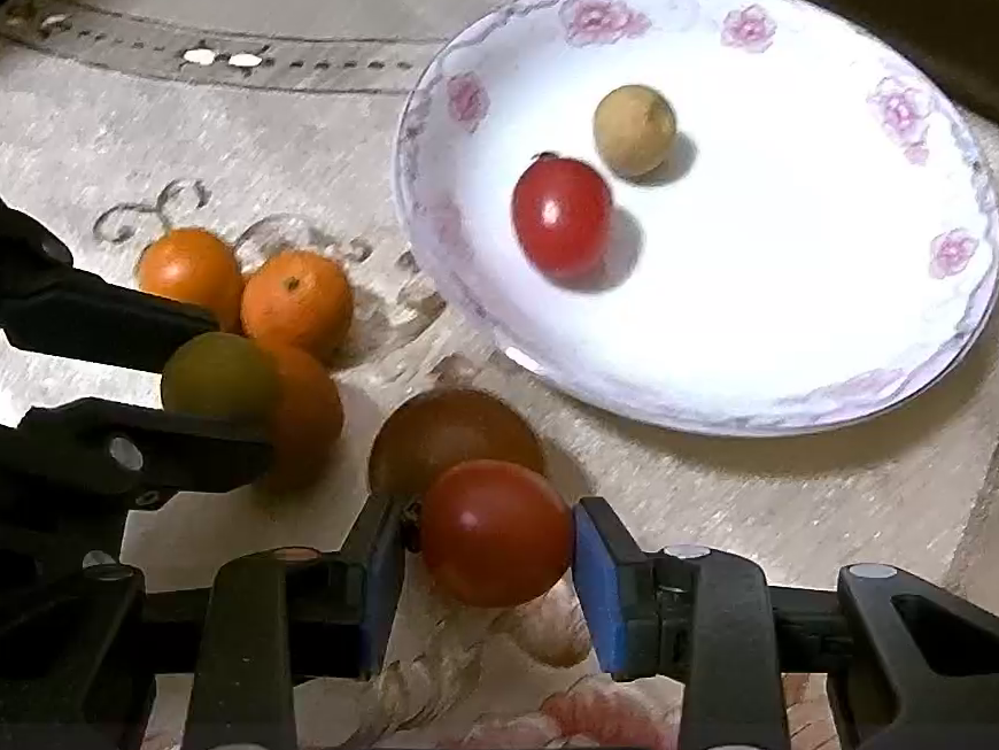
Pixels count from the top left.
Confirm or deny: the red cherry tomato at (560, 199) is wider than 63 mm.
no
Can I get the width of the small tan round fruit at (637, 125) in mm? A rough figure will do.
25 mm
Need depth of the small tan round fruit at (637, 125) from the camera. Answer in mm. A rough figure will do.
247 mm
If you measured straight from the small dark red tomato at (490, 531) to the white flowered plate at (804, 265) with a ruler, what would you get in mm? A rough figure will do.
150 mm
What's nearer the camera in this picture, the red cherry tomato at (560, 199) or the small dark red tomato at (490, 531)?
the small dark red tomato
